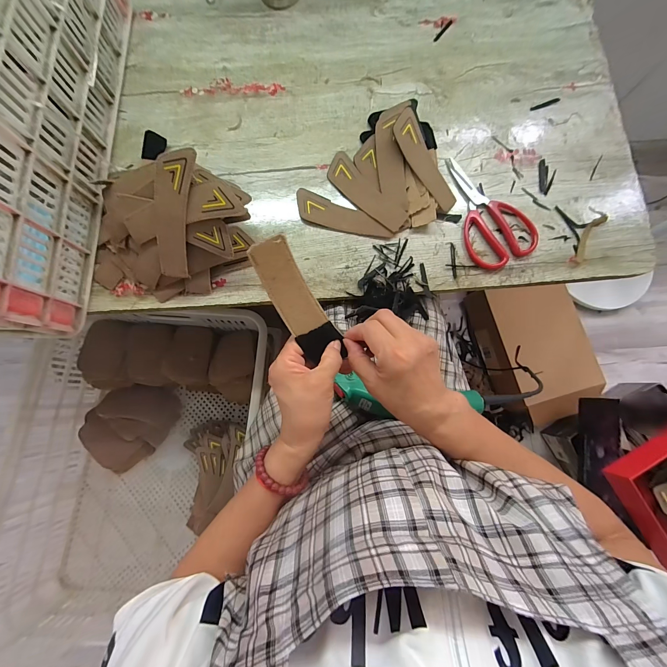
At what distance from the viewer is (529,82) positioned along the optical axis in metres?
0.51

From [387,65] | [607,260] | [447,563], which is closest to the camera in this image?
[447,563]

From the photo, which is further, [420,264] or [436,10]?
[436,10]

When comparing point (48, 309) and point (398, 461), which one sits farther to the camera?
point (48, 309)

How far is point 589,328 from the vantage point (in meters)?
1.00

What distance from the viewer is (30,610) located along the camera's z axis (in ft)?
1.98

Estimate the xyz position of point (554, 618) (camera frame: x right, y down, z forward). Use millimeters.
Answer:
(116, 150, 156)

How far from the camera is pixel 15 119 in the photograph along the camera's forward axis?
334mm

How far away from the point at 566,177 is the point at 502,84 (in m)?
0.20

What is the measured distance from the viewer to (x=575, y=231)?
464 millimetres

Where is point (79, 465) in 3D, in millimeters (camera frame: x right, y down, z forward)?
(-601, 313, 702)

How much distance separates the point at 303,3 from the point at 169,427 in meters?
0.91

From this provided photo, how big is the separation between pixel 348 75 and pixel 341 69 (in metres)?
0.02

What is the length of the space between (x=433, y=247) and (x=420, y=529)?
1.267 ft

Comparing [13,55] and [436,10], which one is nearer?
[13,55]

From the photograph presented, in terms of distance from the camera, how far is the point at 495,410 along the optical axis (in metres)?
0.89

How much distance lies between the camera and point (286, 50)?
0.52 meters

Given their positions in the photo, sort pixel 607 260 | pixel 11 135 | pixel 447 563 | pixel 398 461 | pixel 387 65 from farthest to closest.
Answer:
pixel 387 65 > pixel 607 260 > pixel 11 135 > pixel 398 461 > pixel 447 563

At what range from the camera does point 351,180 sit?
1.539ft

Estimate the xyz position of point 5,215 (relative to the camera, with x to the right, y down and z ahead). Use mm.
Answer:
(-353, -128, 320)

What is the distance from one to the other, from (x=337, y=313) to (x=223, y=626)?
34.3 cm

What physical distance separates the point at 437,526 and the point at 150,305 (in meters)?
0.44

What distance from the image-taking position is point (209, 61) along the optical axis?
1.686ft
